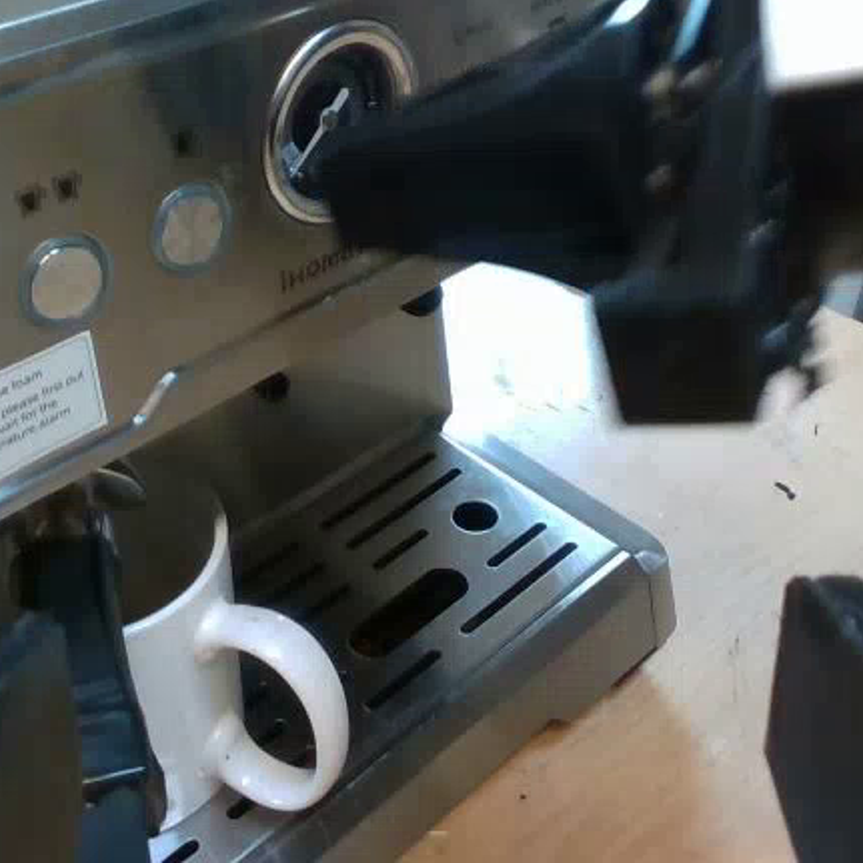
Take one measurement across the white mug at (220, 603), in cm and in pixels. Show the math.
Real size ≈ 10.0 cm
Edges: (196, 486), (262, 803)
Size in the image = √((262 - 196)² + (803 - 486)²) = 324 px
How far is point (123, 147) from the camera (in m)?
0.23
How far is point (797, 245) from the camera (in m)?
0.20
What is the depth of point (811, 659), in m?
0.11
